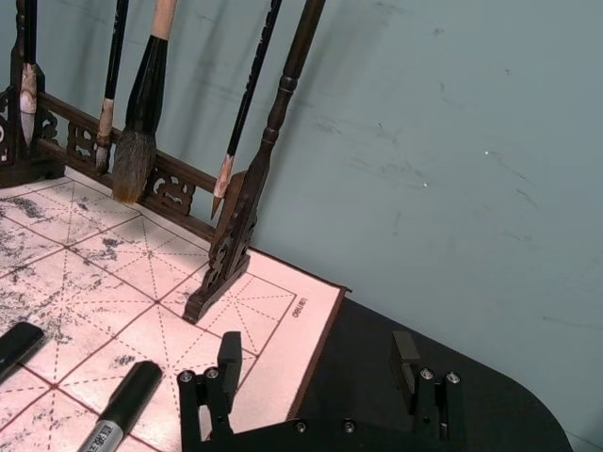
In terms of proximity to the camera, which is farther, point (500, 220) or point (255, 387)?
point (500, 220)

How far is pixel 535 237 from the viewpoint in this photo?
0.363 m

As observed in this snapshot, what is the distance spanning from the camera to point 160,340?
0.284 metres

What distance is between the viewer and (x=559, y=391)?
0.411 m

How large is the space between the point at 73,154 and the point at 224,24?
0.198m

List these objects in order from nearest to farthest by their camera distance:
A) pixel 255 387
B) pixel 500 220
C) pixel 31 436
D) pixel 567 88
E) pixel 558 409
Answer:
1. pixel 31 436
2. pixel 255 387
3. pixel 567 88
4. pixel 500 220
5. pixel 558 409

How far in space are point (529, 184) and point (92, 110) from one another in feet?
1.623

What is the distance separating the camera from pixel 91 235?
359mm

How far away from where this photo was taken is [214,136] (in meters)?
0.418

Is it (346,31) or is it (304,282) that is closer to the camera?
(346,31)

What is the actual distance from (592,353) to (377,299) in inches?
8.96

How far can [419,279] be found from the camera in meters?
0.409

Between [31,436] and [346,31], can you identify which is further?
[346,31]

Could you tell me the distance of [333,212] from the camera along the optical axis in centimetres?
41.1

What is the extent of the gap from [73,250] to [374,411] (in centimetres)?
29.5

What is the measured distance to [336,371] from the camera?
31.4 centimetres

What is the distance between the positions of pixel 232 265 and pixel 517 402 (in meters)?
0.304

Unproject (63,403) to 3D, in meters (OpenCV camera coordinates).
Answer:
(-0.142, 0.107, 0.221)

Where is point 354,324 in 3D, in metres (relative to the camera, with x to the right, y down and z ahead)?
(0.056, 0.100, 0.377)

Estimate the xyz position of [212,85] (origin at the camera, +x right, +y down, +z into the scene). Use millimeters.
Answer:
(-94, -152, 398)

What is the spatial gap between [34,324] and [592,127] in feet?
1.546

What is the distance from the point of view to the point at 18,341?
0.750 feet

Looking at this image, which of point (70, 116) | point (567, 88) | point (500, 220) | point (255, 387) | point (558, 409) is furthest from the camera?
point (558, 409)
